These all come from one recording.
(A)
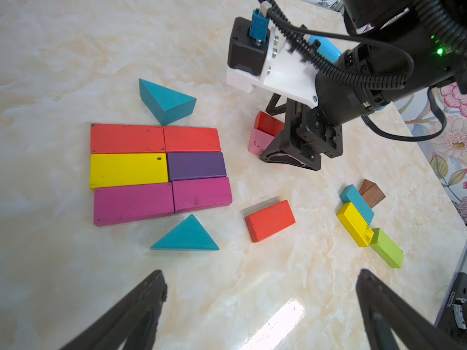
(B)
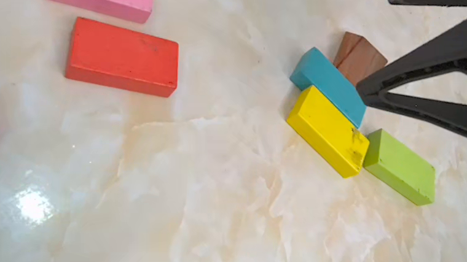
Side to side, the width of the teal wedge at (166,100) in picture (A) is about 3.4 centimeters.
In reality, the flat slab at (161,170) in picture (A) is 2.9 centimeters wide.
